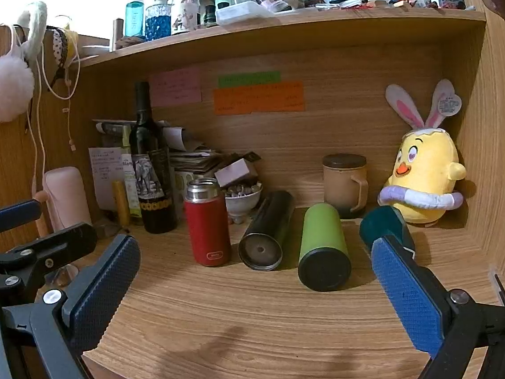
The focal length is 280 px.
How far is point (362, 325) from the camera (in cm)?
24.3
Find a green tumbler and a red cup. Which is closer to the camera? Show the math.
Green tumbler: pixel (325, 265), depth ≈ 30.5 cm
Red cup: pixel (206, 215), depth ≈ 37.4 cm
Depths: 30.5 < 37.4
Closer: green tumbler
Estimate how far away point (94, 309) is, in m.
0.067
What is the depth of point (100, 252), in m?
0.431
